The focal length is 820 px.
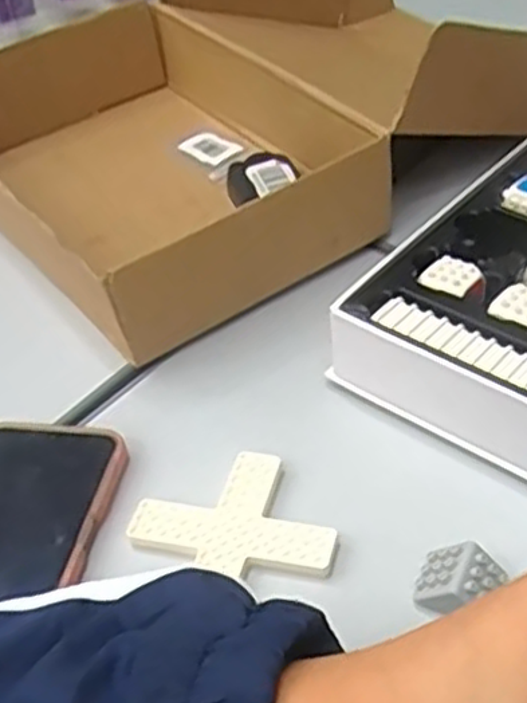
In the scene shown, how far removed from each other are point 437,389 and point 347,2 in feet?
1.713

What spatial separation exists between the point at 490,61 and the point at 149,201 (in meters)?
0.250

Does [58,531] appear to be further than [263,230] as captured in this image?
No

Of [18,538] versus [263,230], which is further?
[263,230]

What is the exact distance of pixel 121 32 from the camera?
701 mm

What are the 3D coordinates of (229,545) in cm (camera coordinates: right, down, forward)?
(-1.7, 9.5, 40.0)

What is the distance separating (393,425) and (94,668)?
0.879ft

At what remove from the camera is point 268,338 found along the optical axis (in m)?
0.521

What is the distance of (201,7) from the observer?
29.54 inches

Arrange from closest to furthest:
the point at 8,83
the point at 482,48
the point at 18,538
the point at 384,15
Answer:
the point at 18,538, the point at 482,48, the point at 8,83, the point at 384,15

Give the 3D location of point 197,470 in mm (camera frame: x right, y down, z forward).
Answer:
(-34, 63, 437)

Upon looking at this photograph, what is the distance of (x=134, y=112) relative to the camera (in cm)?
73.2

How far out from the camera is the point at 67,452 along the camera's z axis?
17.67 inches

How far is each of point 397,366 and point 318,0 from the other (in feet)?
1.608

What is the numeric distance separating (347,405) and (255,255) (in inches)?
4.20

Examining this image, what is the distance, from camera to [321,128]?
57.8 centimetres

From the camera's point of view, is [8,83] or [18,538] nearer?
[18,538]

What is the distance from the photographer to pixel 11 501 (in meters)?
0.430

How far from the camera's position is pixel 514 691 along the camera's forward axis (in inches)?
6.66

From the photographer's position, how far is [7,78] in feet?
2.196

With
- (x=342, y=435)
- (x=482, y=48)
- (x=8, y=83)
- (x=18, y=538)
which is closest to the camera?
(x=18, y=538)

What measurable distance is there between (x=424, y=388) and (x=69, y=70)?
1.376ft

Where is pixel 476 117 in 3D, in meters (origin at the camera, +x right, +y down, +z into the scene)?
(0.142, -0.153, 0.558)
